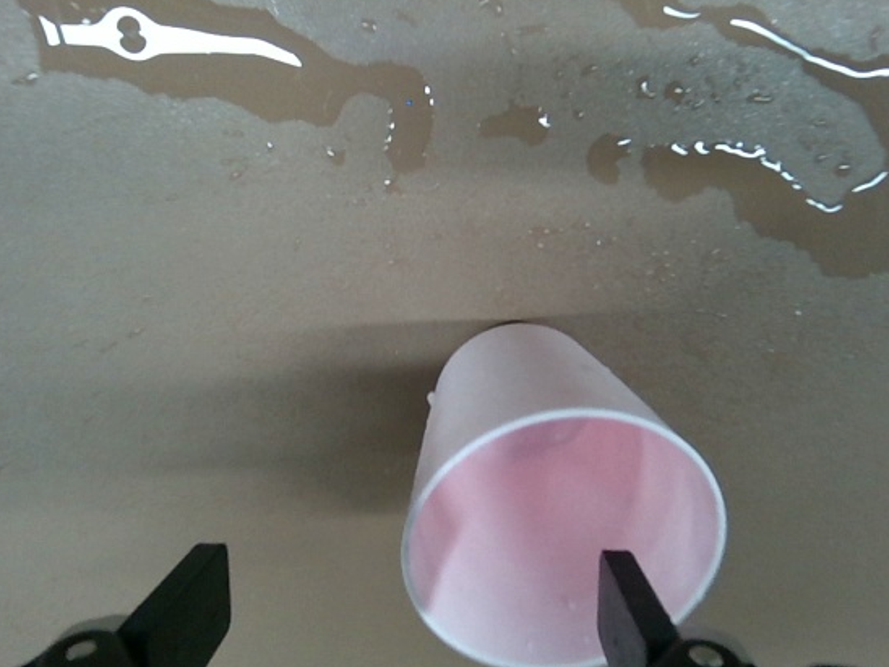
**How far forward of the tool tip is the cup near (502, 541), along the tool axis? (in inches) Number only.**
1.3

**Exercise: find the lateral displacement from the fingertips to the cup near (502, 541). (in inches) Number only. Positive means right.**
1.0

